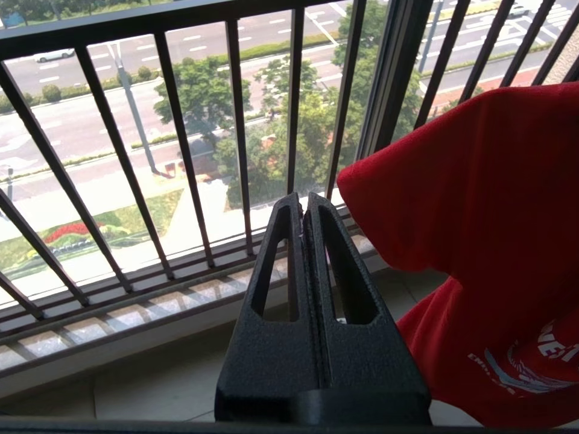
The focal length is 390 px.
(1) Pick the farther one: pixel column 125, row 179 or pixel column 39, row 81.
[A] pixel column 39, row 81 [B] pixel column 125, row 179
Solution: B
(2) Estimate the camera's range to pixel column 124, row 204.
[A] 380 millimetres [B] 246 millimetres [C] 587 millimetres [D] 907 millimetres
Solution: D
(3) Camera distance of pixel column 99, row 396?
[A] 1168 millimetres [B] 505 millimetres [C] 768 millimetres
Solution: A
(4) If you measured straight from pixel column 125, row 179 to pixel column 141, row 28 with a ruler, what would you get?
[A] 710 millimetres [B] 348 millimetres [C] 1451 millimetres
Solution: B
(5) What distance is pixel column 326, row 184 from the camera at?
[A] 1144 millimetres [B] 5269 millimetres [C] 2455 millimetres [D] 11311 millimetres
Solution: A
